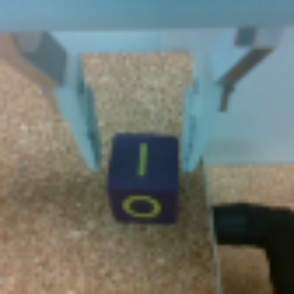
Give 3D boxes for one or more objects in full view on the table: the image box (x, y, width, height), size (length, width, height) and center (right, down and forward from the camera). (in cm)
- dark blue cube: [108, 133, 70, 91], [3.5, 3.3, 4.1], [-0.1, 1.8, 19.9] cm

